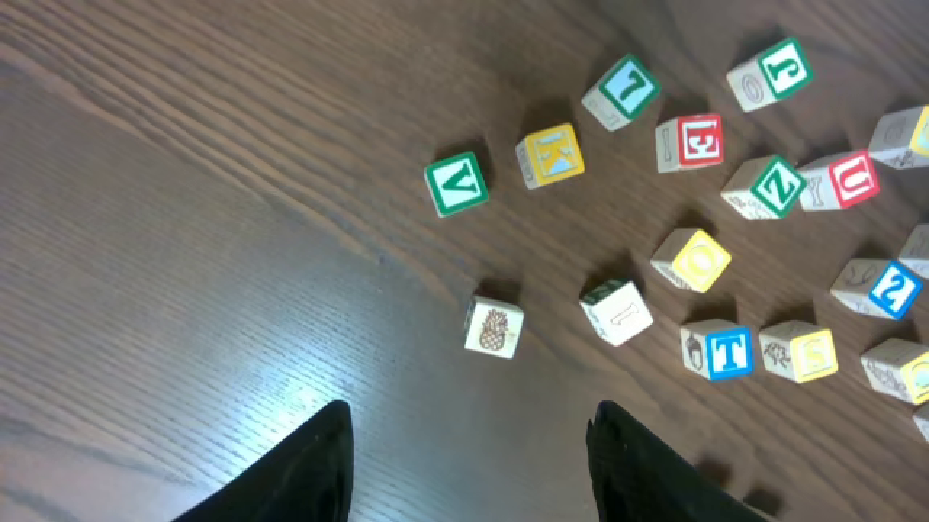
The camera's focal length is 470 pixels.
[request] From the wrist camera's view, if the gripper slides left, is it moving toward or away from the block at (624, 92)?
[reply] away from
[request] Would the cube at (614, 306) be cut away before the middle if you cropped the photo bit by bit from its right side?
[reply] yes
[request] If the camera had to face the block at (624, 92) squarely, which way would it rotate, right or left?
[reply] right
